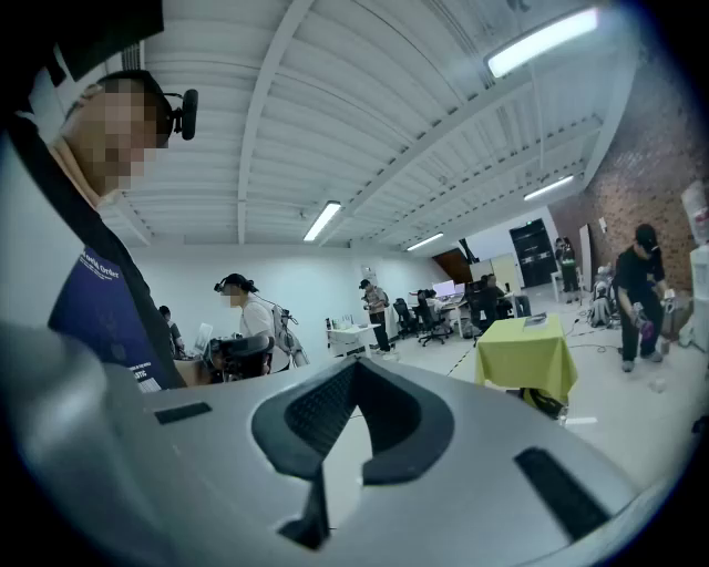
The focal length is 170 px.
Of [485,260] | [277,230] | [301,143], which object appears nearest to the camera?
[301,143]

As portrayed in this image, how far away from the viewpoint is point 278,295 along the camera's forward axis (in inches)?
127.36

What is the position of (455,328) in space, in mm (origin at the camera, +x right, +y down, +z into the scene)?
(2581, 1279, 3910)

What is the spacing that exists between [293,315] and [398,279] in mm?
3310

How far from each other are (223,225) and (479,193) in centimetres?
521.2

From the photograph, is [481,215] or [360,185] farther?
[481,215]

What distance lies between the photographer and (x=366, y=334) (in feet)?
13.49

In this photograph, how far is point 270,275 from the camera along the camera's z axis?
3249 millimetres

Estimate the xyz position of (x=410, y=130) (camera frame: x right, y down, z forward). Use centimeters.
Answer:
(61.3, -170.1, 148.9)

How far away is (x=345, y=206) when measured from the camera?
2894 millimetres

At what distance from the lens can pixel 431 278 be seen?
20.477 ft

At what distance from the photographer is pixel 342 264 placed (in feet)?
14.04

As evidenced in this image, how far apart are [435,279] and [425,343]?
3.62 metres

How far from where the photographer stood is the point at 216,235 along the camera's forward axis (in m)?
2.78

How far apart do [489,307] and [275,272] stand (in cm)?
406.9

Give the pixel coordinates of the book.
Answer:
[535,321]

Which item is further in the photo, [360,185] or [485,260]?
[485,260]

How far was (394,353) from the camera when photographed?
3.20m
